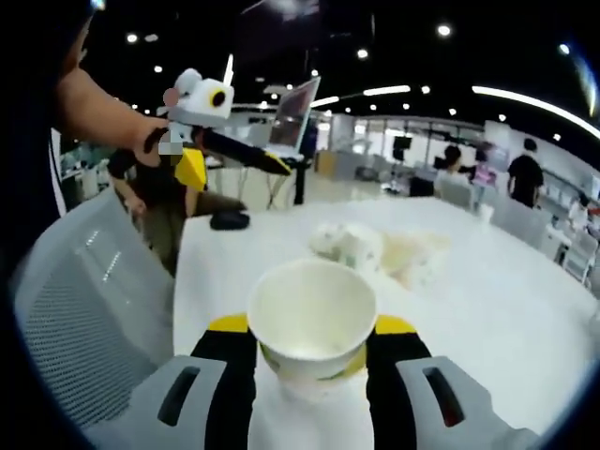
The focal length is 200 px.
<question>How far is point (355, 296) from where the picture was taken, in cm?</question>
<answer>Somewhere near 10.1 centimeters.</answer>
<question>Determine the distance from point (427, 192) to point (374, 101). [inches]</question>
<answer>Just about 134.9 inches.</answer>
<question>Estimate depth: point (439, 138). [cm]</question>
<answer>About 459.7 centimeters from the camera.</answer>
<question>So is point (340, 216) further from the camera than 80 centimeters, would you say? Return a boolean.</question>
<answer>False</answer>
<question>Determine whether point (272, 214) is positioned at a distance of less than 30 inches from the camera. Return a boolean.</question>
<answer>True</answer>
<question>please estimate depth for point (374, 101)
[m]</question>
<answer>Close to 5.075 meters.</answer>
